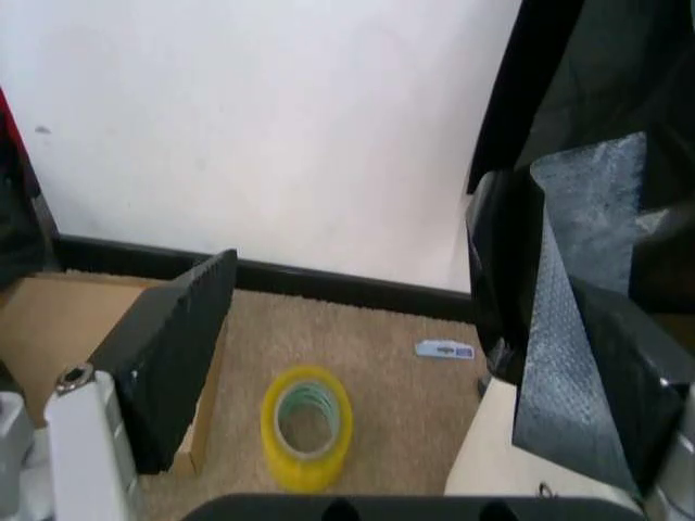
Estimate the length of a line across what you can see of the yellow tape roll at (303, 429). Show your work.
Actual size: about 11.9 cm
Edges: (261, 429), (352, 429)
Size in pixels = 352 - 261 = 91 px
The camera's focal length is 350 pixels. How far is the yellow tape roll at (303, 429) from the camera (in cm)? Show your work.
Depth = focal length * actual size / size in pixels = 350 * 11.9 / 91 = 45.8 cm
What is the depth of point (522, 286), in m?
0.113
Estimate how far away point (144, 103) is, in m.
0.457
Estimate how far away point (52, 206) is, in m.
0.539
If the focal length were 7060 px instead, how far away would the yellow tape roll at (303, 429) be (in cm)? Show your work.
Depth = focal length * actual size / size in pixels = 7060 * 11.9 / 91 = 923.2 cm
